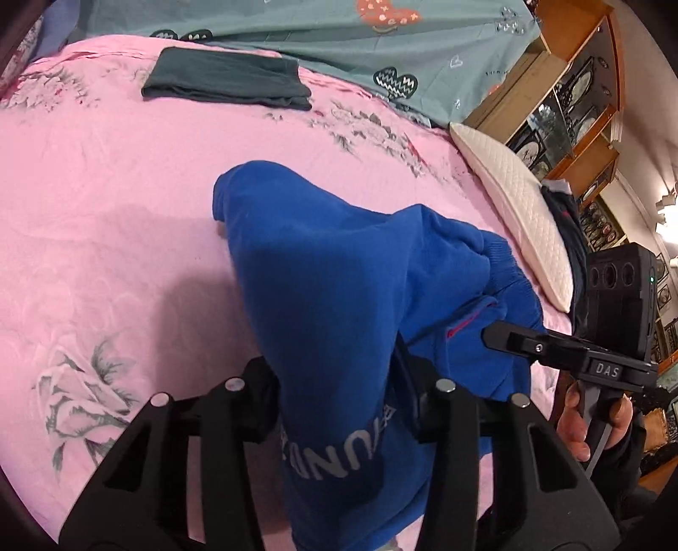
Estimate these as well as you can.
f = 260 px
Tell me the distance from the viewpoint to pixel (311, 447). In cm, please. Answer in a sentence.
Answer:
The range from the camera to pixel (311, 447) is 6.9 cm.
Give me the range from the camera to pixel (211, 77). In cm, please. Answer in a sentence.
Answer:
The distance from the camera to pixel (211, 77) is 25.6 cm.
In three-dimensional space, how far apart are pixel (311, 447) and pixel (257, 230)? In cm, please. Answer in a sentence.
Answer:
Measured in 3D, the distance from pixel (311, 447) to pixel (257, 230) is 7.9 cm.
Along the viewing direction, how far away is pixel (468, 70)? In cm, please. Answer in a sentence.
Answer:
From where the picture was taken, pixel (468, 70) is about 56.8 cm away.
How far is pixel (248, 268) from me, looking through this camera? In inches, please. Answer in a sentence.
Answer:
From the viewpoint of this photo, pixel (248, 268) is 3.5 in away.
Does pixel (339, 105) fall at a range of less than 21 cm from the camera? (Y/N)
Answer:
N
